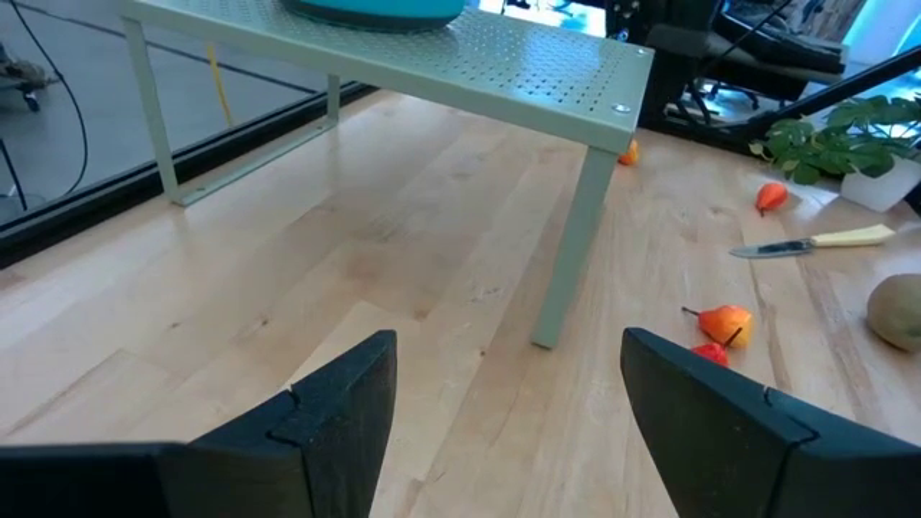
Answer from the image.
Is the kiwi beyond where the jaws end up after a 3.9 inches advance along their pointing direction? Answer yes or no. Yes.
what's the side-to-side gap from the fingers to the kiwi
A rough figure will do. Right: 12 inches.
